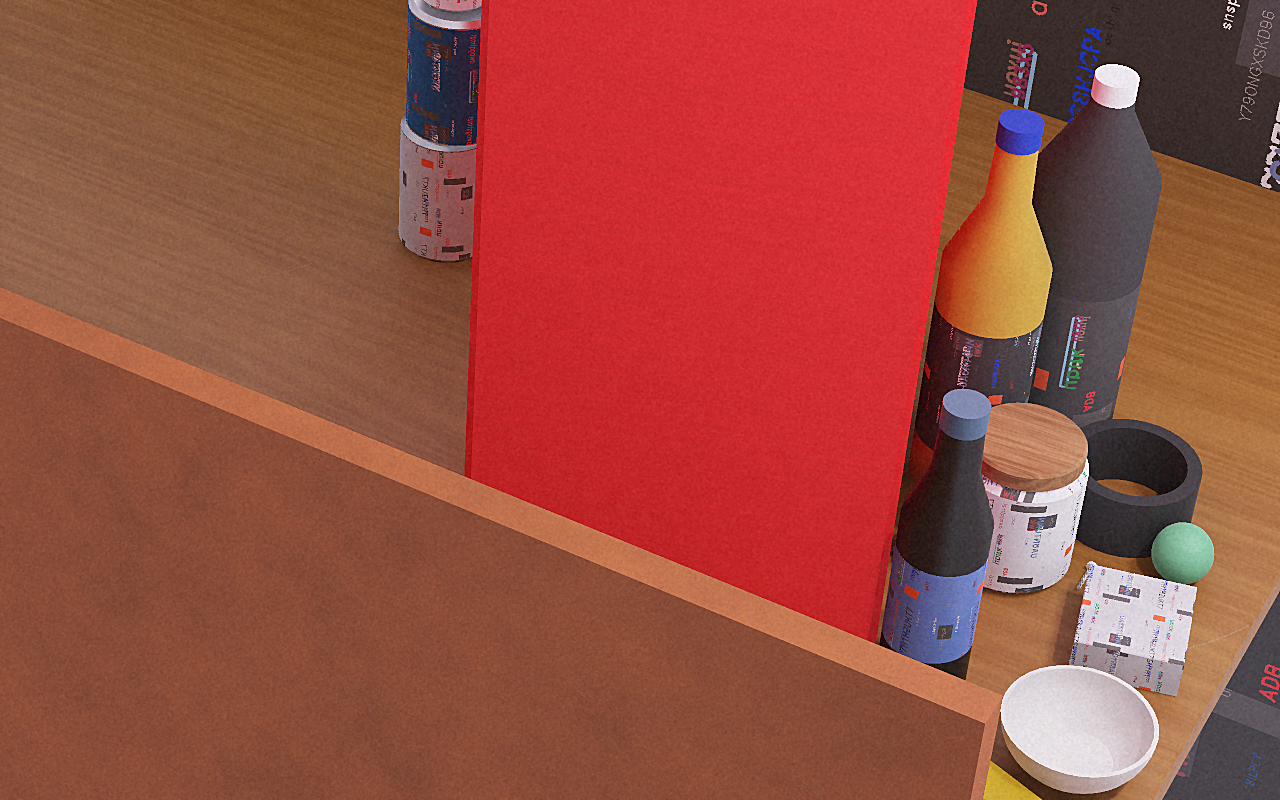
- Between the bowl near [1078, 728] and the spot at [1142, 768], what's the distance in meters?
- Around 0.07 metres
- Between the can near [443, 75] and the box near [1134, 628], what's the distance in meters?
- Around 0.65 metres
- Between the spot at [997, 390] and the spot at [913, 443], what's the distance in meters?
- Around 0.10 metres
- Between the spot at [251, 576] and the spot at [1188, 768], what's the distance in meters?
- Around 1.57 metres
- Between the spot at [1165, 387] and the spot at [947, 227], what's the distance in meters?
- Around 0.25 metres
- Can you tell me whether the box near [1134, 628] or the spot at [251, 576] is closer to the camera?
- The spot at [251, 576]
- Looking at this photo, what's the depth of the bowl near [1078, 728] in meters?
- Around 1.90 metres
- i need the depth for the can near [443, 75]
In meters, please.
- Around 2.15 metres
